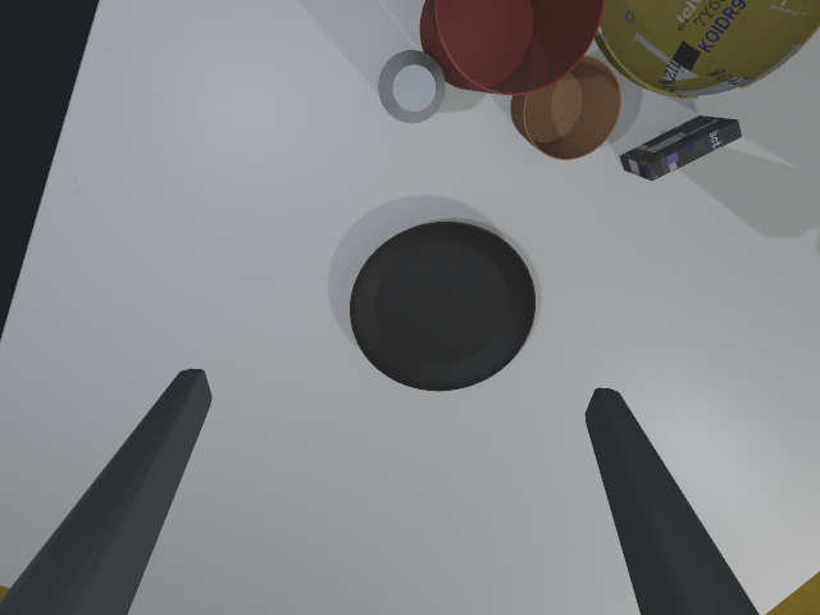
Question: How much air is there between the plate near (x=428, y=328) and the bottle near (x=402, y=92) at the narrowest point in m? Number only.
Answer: 0.105

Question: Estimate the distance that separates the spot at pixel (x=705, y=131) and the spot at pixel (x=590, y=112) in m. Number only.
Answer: 0.104

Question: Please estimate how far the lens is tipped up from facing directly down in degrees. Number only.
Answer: 24

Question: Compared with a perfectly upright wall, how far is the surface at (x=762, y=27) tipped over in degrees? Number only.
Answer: 42

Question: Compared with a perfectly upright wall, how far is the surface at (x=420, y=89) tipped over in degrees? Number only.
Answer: 90

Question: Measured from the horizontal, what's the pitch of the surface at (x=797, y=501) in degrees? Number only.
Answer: 0

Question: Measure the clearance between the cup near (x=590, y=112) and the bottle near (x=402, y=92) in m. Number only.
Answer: 0.070

